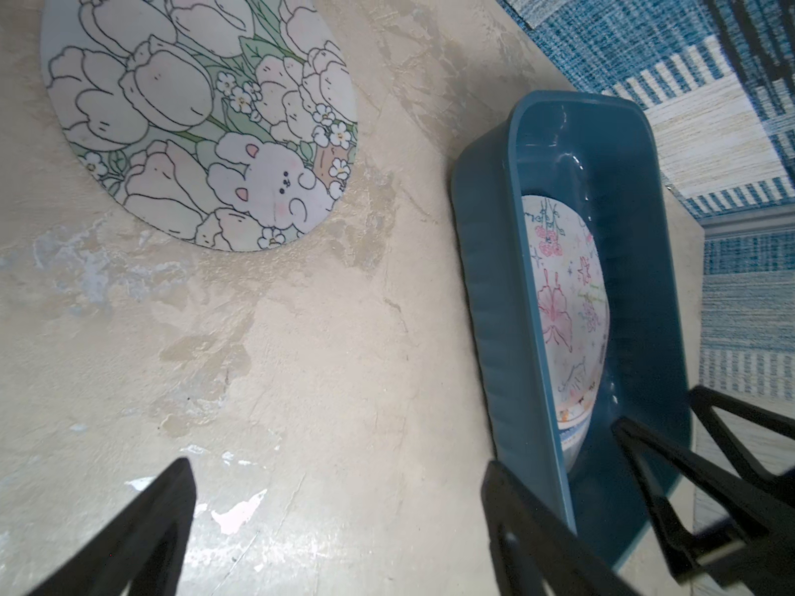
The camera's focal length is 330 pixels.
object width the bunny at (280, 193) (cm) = 5
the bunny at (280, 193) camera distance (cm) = 21
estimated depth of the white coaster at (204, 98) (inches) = 7
